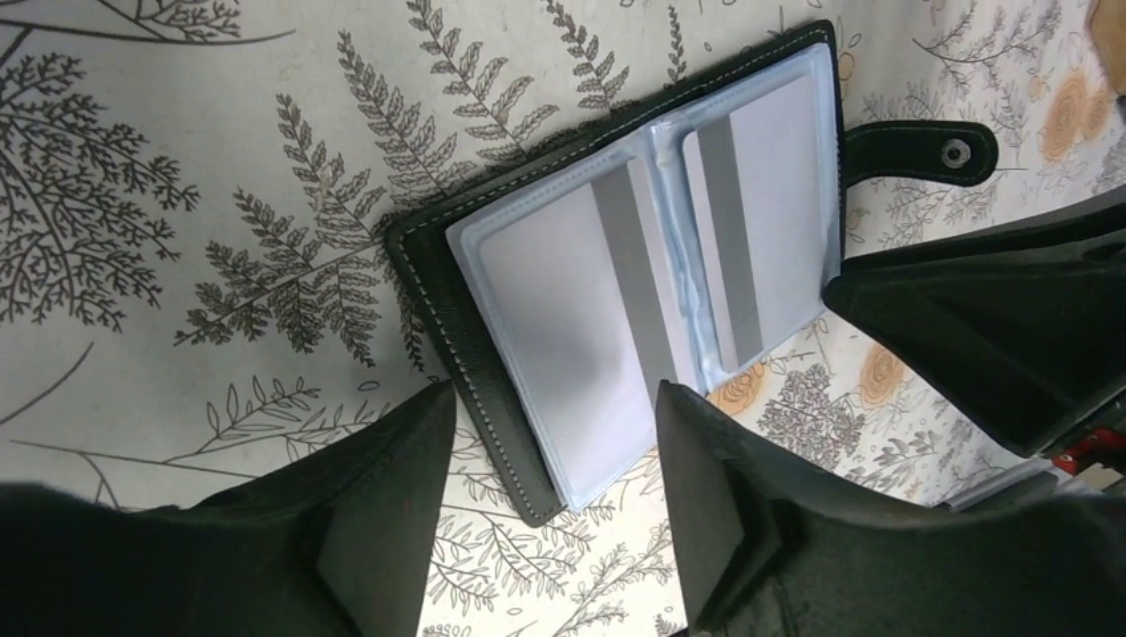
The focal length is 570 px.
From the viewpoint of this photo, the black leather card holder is 19 cm away.
